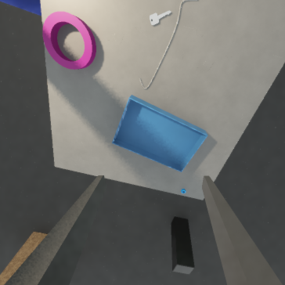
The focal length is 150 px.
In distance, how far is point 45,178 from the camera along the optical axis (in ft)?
5.493

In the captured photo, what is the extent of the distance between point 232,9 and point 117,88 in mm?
313

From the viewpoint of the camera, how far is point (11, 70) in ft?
3.866

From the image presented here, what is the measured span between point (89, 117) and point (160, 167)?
0.277 metres

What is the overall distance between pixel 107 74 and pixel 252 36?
1.164 feet

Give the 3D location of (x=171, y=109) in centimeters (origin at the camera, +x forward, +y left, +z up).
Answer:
(42.2, -8.7, 9.5)

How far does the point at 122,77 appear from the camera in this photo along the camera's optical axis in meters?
0.402

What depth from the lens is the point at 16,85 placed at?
1.228m

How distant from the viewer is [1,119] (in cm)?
139.4

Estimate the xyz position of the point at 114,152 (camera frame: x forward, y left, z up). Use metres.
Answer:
(0.522, 0.089, -0.035)

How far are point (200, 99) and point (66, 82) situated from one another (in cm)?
36.4

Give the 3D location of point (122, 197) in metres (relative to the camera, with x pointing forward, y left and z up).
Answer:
(1.669, 0.200, -0.587)

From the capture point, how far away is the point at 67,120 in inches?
19.17

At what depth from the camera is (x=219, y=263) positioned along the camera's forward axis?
2101 millimetres

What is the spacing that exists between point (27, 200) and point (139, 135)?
6.677 ft

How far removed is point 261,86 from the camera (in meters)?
0.357

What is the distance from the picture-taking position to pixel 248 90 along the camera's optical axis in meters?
0.366
